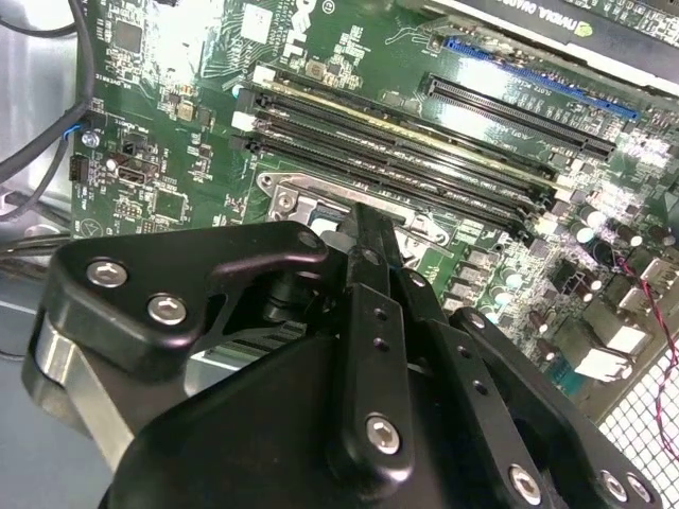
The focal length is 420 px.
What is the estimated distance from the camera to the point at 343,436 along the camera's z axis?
61 mm

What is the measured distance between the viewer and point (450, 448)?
0.075 meters

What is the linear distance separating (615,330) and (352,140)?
166 millimetres

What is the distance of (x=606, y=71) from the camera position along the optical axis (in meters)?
0.122

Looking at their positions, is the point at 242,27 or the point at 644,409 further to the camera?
the point at 644,409

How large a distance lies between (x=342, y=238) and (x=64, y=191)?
188 mm

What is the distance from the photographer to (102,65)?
0.629 ft

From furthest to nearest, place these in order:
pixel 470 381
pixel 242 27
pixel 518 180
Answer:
1. pixel 518 180
2. pixel 242 27
3. pixel 470 381

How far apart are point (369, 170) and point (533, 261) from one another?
0.104 meters

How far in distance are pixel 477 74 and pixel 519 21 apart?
74 mm

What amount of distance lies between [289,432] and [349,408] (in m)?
0.010

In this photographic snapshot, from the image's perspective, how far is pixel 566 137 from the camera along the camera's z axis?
0.617 ft

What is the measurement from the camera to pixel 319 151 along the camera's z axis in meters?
0.205

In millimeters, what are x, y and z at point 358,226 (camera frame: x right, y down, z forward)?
(7, -9, 142)

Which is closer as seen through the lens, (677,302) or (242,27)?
(242,27)

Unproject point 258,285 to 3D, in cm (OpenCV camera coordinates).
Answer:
(-2.0, 0.8, 10.5)

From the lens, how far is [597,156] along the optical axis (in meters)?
0.192

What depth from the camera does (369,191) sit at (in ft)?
0.695

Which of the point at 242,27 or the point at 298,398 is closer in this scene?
the point at 298,398

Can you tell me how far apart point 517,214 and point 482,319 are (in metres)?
0.109

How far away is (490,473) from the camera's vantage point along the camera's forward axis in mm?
65

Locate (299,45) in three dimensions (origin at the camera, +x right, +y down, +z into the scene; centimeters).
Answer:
(-1.7, -9.1, 18.4)

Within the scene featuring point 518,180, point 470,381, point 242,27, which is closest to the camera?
point 470,381
